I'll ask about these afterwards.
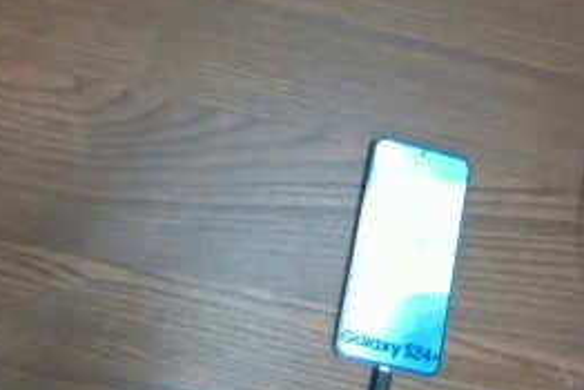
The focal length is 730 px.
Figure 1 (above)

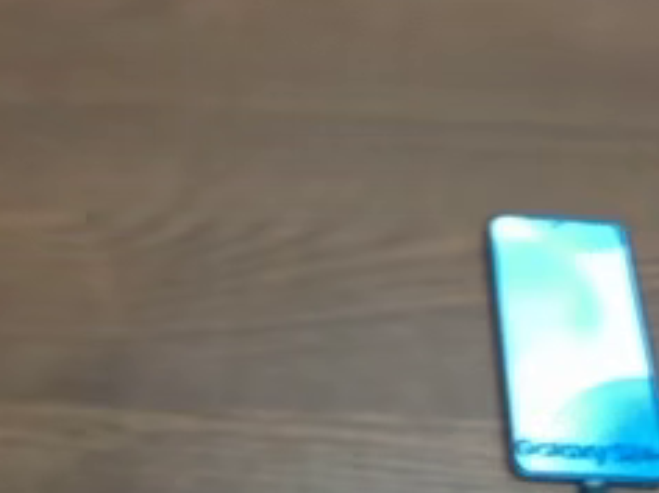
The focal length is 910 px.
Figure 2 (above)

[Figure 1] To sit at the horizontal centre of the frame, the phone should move left.
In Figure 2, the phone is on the right.
